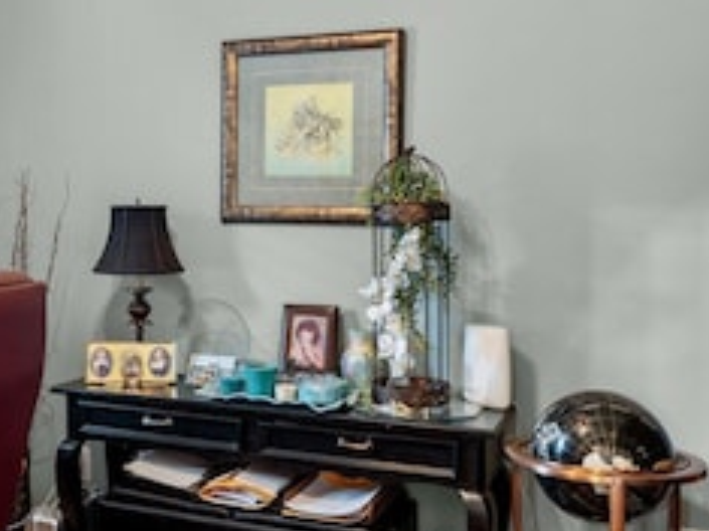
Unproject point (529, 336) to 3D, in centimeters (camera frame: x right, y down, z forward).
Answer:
(51, 21, 317)

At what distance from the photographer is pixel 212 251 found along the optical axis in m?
3.47

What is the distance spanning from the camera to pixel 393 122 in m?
3.24

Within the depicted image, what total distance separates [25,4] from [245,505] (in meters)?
2.10

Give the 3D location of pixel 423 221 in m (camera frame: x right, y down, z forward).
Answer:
(0.19, -0.13, 2.99)

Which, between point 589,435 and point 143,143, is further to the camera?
point 143,143

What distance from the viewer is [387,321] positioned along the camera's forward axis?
2970 mm

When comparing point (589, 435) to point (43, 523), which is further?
point (43, 523)

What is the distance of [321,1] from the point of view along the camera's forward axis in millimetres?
3305

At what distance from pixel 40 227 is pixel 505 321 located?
176 cm

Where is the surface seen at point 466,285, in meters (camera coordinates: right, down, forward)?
(0.33, 0.06, 3.21)

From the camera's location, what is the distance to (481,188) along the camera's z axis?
3.19 metres

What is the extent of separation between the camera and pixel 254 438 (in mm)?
2994

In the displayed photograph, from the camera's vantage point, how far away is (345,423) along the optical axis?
2.90 meters

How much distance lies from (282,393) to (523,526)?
833mm

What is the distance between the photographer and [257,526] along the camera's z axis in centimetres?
293

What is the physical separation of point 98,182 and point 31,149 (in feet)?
1.09

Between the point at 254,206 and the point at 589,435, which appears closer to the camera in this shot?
the point at 589,435

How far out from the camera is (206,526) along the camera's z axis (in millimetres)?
2966

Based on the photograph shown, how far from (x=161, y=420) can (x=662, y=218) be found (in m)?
1.61

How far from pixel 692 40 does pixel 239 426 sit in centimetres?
172
